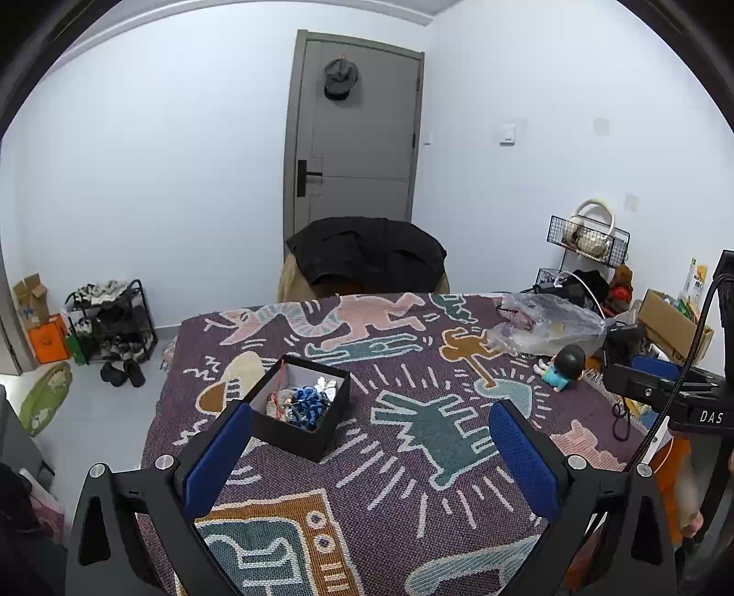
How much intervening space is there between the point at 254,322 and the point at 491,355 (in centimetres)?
48.8

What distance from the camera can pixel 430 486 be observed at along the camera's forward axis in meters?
0.28

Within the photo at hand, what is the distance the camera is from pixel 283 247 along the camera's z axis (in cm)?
171.1

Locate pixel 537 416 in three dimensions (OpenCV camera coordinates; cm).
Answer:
(27.0, 15.8, 37.6)

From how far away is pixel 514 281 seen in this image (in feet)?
3.72

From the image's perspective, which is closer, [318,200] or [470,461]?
[470,461]

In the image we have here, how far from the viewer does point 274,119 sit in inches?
50.80

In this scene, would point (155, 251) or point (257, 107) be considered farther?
point (155, 251)

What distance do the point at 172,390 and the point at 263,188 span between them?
1477 mm

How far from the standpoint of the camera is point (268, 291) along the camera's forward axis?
1.81 m

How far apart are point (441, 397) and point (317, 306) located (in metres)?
0.32

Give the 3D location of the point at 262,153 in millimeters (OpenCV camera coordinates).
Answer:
(-632, -974, 1374)

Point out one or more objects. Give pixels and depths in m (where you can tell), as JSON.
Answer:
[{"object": "black jacket", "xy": [367, 262], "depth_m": 0.823}, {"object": "black open box", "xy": [301, 408], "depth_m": 0.330}, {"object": "shoe rack", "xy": [110, 321]}]

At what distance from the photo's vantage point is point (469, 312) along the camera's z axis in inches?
26.63

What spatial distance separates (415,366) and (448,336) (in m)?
0.13

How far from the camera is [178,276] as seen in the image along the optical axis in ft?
4.95

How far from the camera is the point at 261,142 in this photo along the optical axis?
1339mm
